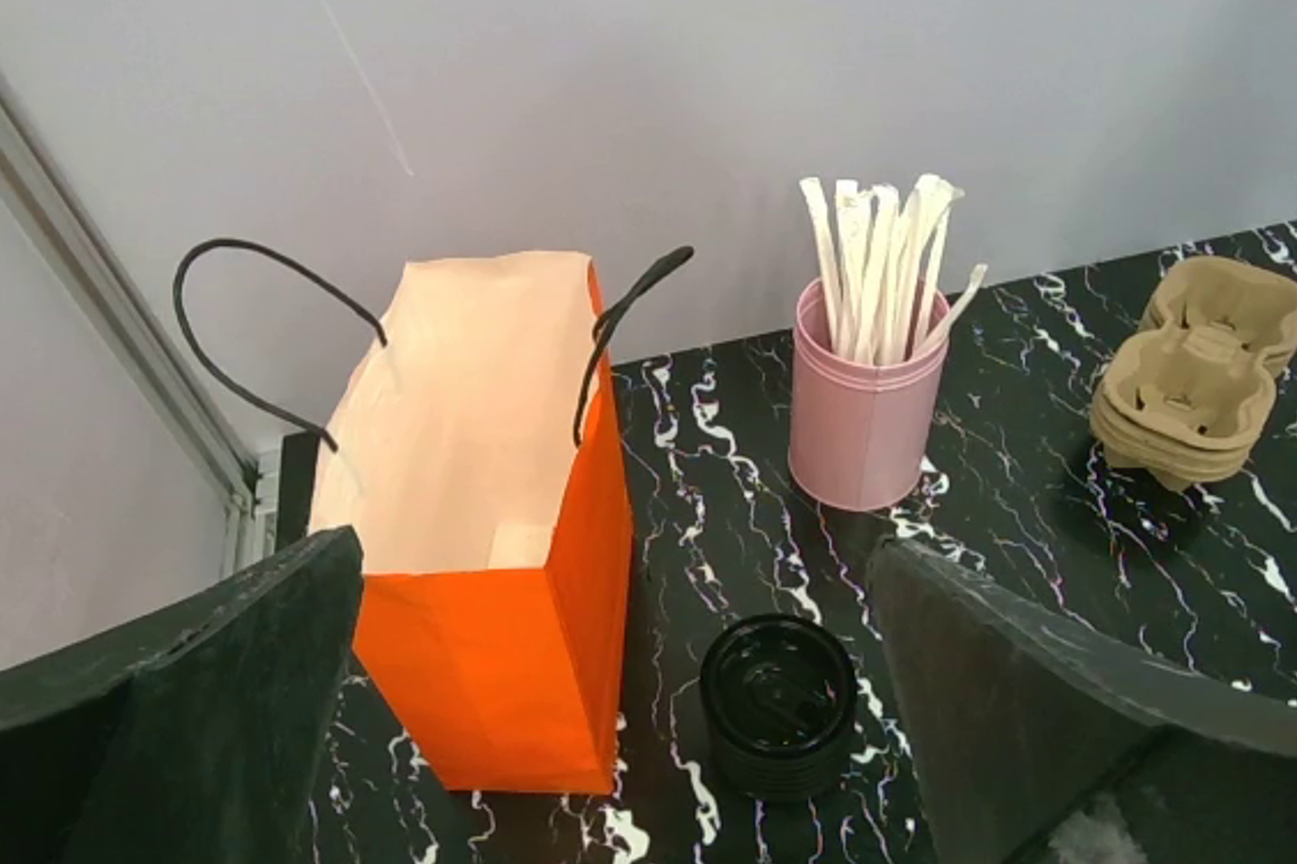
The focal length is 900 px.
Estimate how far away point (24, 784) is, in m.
0.066
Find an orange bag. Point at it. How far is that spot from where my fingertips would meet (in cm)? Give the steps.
Where the fingertips would meet: pixel (616, 556), depth ≈ 14.9 cm
Orange bag: pixel (473, 459), depth ≈ 64.1 cm
Forward = object depth − fingertip depth = 64.1 − 14.9 = 49.2 cm
Right of the fingertips ≈ -10.8 cm
Down from the fingertips ≈ -0.5 cm
Straight-line distance = √(forward² + right² + down²) = √(49.2² + (-10.8)² + (-0.5)²) = 50.4 cm
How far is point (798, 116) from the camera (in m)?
0.676
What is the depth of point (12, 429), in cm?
51.7
